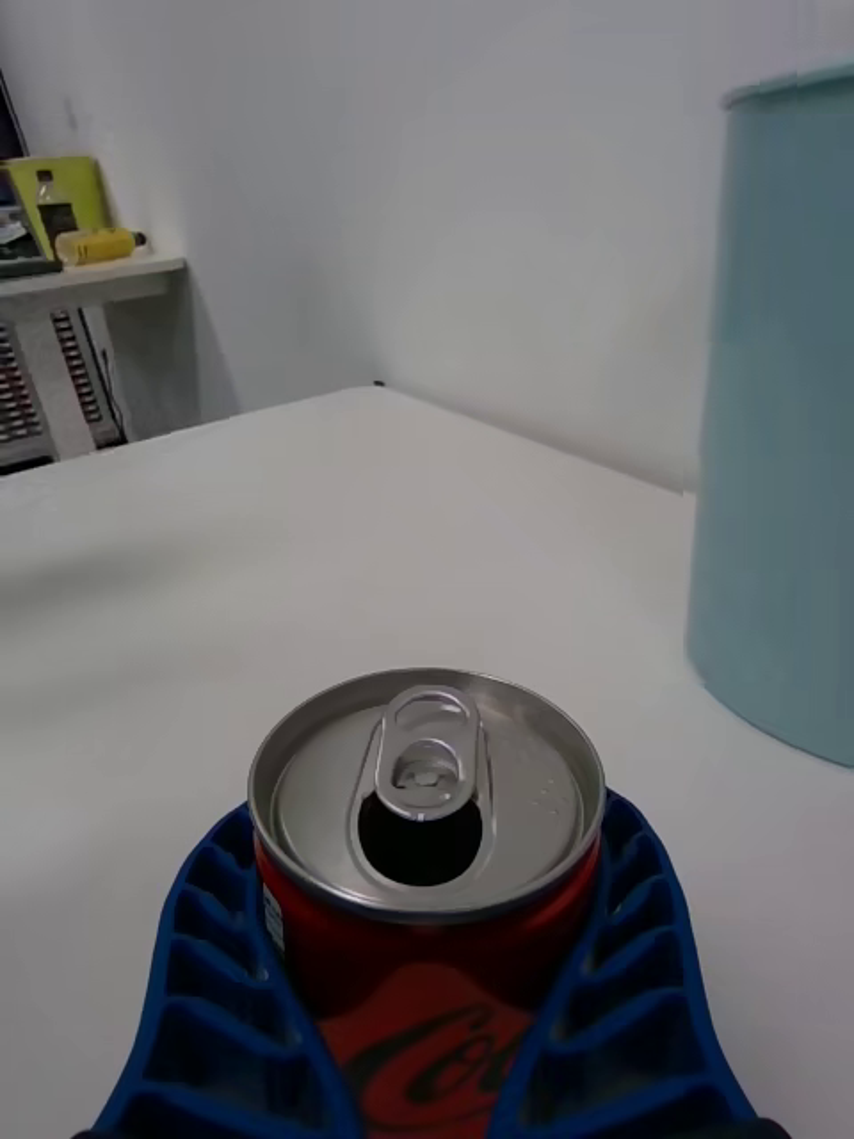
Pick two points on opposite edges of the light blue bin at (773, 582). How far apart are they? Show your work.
Physical size ~ 22.1 cm
Edges: (770, 84), (770, 732)
Size in pixels = 732 - 84 = 648 px
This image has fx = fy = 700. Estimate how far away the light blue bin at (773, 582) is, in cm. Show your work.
Depth = focal length * physical size / size in pixels = 700 * 22.1 / 648 = 23.9 cm
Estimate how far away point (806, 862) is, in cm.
22.8
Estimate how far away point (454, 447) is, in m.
0.607
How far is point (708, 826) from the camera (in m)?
0.244
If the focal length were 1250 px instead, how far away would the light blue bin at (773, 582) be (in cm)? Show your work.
Depth = focal length * physical size / size in pixels = 1250 * 22.1 / 648 = 42.6 cm
